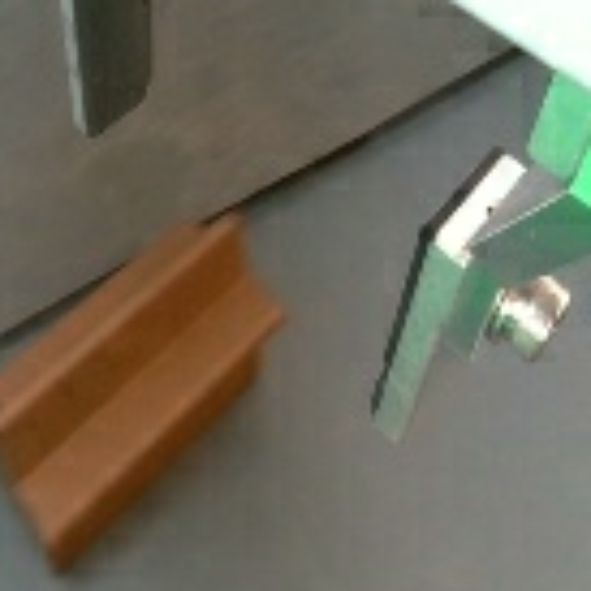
The spot at pixel column 360, row 239 has a depth from the camera of 314 mm.
In the comparison between the spot at pixel column 62, row 88 and the spot at pixel column 127, row 347, the closer to the camera is the spot at pixel column 127, row 347.
The image puts the spot at pixel column 468, row 403 at a depth of 273 mm.
The distance from the camera to the spot at pixel column 433, row 407 is 270 mm.
